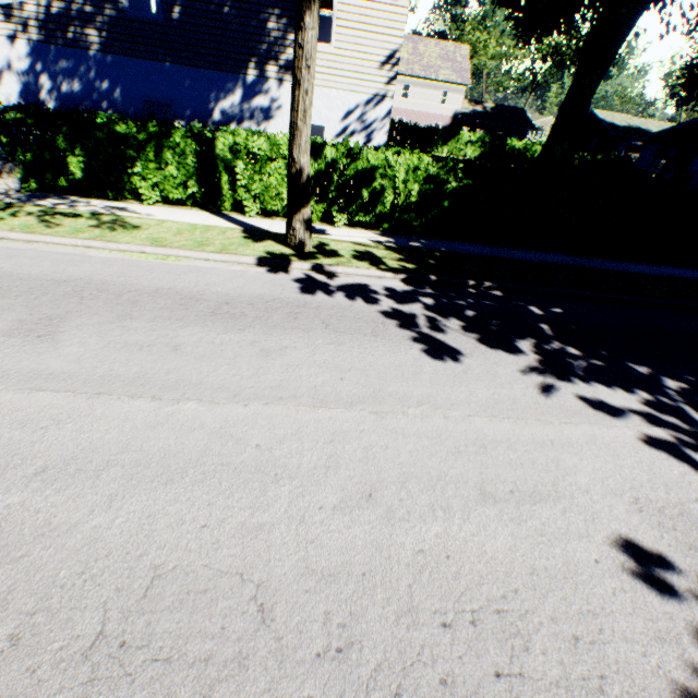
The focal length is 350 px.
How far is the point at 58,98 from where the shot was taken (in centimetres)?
1116

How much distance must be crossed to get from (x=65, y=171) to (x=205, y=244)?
5.01 metres

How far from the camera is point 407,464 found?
12.9 ft

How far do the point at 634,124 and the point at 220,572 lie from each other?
71.8 m

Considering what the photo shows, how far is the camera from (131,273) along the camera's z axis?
22.3ft

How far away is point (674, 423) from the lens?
5102 millimetres

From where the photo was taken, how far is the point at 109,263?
23.1 feet

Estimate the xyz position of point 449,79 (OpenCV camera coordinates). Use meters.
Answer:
(12.79, -34.22, 44.25)

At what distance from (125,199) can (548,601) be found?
13205mm

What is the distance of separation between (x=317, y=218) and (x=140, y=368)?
8407 mm

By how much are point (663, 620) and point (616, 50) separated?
2455 cm

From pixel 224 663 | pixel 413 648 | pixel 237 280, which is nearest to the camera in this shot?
pixel 224 663

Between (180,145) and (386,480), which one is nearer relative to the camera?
(386,480)

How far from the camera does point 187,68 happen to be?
10859 mm

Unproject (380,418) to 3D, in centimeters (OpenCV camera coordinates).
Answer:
(40, 88, 445)

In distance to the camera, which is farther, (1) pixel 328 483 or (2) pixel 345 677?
(1) pixel 328 483

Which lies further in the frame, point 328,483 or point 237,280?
point 237,280

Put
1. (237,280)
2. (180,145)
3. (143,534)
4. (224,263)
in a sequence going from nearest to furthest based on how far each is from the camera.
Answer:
1. (143,534)
2. (237,280)
3. (224,263)
4. (180,145)

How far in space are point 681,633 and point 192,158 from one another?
12.4 metres

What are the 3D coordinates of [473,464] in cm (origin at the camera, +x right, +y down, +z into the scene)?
(145, 133, 404)

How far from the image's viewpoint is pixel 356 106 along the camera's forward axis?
457 inches

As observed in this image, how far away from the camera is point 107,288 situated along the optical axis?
621 cm

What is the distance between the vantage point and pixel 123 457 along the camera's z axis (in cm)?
354
